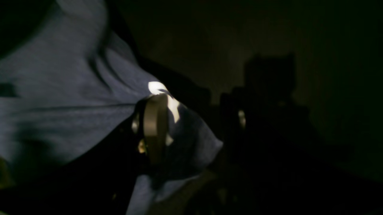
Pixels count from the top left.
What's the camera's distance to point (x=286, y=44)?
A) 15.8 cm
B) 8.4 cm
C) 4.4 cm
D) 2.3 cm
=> A)
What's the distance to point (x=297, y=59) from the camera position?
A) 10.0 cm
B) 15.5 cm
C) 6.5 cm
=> B)
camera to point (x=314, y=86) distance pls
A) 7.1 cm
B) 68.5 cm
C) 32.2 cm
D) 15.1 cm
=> D)
